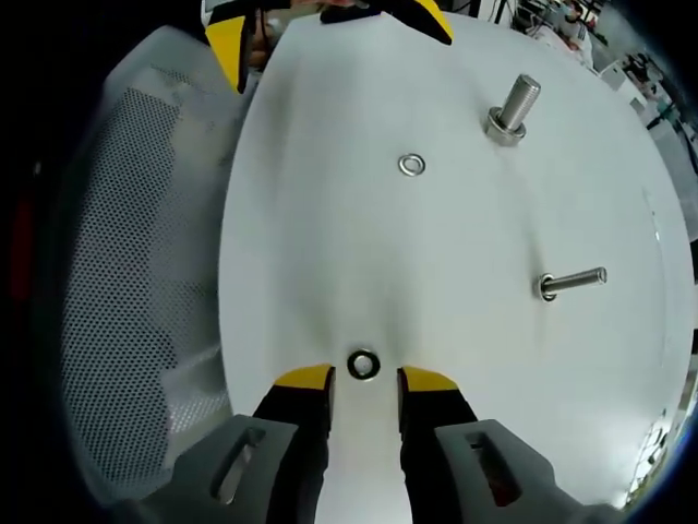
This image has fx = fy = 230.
(1) The spot at <509, 114>: more than 200 millimeters from the lens or not? Answer yes or no.
Solution: no
(2) How far into the scene is the washer at pixel <362, 365>, counting from the camera? Give it in millimetres.
Solution: 126 millimeters
(3) How far is it from the washer at pixel <362, 365> over to the spot at <325, 170>? Give it in millimetres.
Solution: 130 millimeters
(4) What distance separates the spot at <251, 138> from the camera? Give it in millimetres.
Solution: 168 millimeters
(5) Tell me the distance between the camera and the spot at <483, 129>. Give it in millimetres.
Solution: 148 millimeters
(6) What's the camera depth reading for the spot at <354, 340>? Give it in millimetres.
Solution: 130 millimeters
(7) Find the depth of the spot at <325, 170>. Give it in millimetres.
Solution: 152 millimeters
(8) What is the distance between the camera and the spot at <385, 138>? Give it in millimetres.
Solution: 153 millimeters
